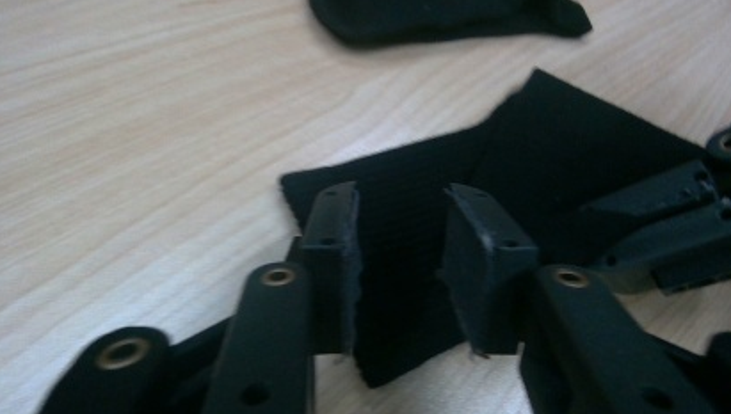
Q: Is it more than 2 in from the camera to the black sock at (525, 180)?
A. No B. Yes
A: B. Yes
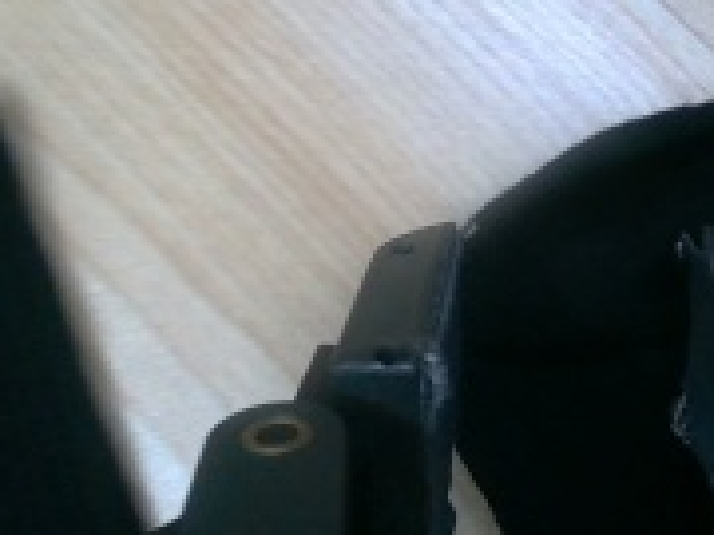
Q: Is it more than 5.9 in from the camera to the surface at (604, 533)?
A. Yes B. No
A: B. No
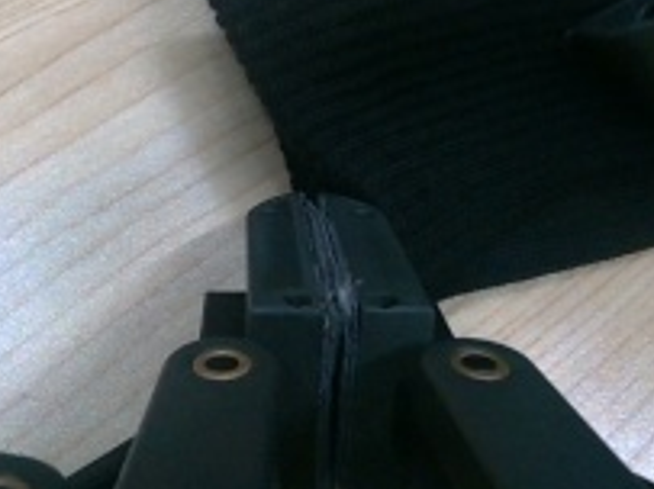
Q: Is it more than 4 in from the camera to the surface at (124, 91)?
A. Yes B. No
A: A. Yes
